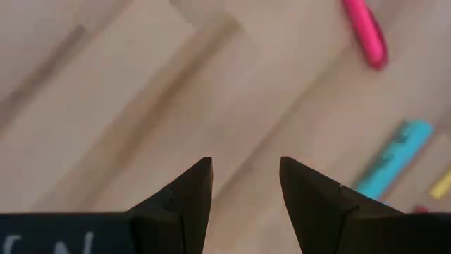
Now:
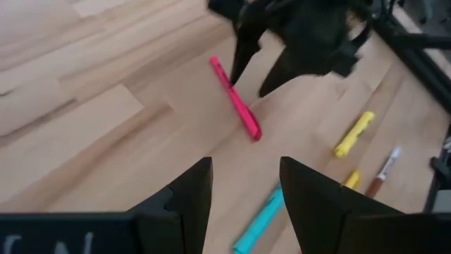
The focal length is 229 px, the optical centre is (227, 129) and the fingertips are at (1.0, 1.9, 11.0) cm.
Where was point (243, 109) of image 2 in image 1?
[361, 13]
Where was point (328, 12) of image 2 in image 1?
out of view
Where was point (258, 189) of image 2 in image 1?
[369, 143]
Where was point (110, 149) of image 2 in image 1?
[161, 104]
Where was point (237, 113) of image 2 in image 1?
[348, 21]
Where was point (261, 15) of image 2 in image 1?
out of view
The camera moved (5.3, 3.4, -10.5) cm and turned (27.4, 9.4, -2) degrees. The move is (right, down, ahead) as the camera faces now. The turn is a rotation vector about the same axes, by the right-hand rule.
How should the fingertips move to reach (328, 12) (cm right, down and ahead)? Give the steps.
In image 1: out of view, so can't triangulate
Depth ≈ 18.9 cm
Right of the camera ≈ 8.5 cm
Down from the camera ≈ -9.7 cm
From the fingertips = (right, down, depth) − fingertips = (8.5, -9.7, 18.9) − (1.0, 1.9, 11.0) = (7.5, -11.6, 7.9) cm
Between the fingers? no
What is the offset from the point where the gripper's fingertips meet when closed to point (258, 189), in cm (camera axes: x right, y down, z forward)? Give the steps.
In image 1: (369, 143)
Lens distortion: small
With the camera's turn undone = (369, 143) rotated by (-27.4, -9.4, 2) degrees = (336, 264)
Shift in x = 336 − 258 = 78 px
Pixels from centre = 336 − 227 = 109 px
Depth = (focal length × move right − pixels from centre × move ahead) / shift = (229 × 5.3 − 109 × (-10.5)) / 78 = (1213.7 − (-1144.5)) / 78 = 2358.2 / 78 = 30.2 cm
Right of the camera ≈ 4.2 cm
Down from the camera ≈ 8.0 cm
From the fingertips = (right, down, depth) − fingertips = (4.2, 8.0, 30.2) − (1.0, 1.9, 11.0) = (3.2, 6.1, 19.2) cm
Between the fingers? no
